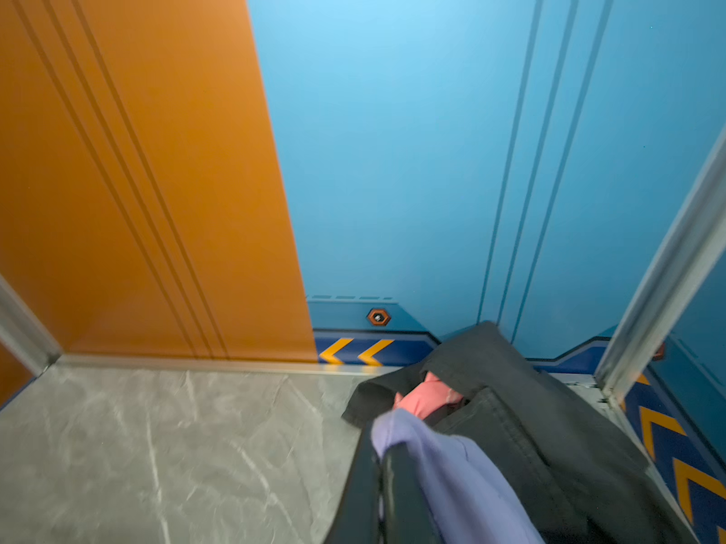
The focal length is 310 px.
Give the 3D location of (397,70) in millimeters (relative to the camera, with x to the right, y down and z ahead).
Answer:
(42, -228, 362)

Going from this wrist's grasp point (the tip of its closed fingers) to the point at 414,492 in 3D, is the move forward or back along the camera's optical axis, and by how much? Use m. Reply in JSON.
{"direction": "back", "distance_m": 0.029}

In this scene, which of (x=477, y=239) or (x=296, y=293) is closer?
(x=477, y=239)

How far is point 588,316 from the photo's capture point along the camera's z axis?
0.529 meters

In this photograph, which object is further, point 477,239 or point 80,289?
point 80,289

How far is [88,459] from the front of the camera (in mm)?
536

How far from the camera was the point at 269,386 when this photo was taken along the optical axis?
616 mm

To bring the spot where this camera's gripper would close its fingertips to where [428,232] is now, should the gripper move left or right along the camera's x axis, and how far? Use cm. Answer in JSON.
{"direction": "right", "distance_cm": 9.9}

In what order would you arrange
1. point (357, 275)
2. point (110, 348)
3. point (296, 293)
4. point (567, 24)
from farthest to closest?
point (110, 348)
point (296, 293)
point (357, 275)
point (567, 24)

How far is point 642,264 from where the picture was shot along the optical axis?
1.518ft

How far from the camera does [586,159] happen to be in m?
0.389

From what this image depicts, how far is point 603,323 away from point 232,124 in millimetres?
683

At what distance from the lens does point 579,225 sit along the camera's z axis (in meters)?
0.440

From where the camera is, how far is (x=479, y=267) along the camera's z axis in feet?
1.640

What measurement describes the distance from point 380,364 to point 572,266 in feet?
1.318

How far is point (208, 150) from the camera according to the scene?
0.444m

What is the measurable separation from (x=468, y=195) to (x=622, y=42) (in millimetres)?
226

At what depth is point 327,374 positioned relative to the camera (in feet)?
2.060

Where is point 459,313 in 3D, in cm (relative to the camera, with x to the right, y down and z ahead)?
(18.0, 7.1, 55.8)

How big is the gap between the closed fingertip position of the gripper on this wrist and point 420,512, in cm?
3.4

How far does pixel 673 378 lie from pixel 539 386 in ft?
0.795

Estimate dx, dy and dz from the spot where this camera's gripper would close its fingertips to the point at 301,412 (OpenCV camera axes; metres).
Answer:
(-0.115, 0.190, 0.472)

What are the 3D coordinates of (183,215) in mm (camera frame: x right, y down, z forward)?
(-287, -87, 509)

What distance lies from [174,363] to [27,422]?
9.12 inches

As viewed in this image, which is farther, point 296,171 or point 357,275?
point 357,275

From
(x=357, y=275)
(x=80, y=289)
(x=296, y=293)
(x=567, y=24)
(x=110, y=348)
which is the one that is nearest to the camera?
(x=567, y=24)

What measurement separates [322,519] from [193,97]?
0.564 metres
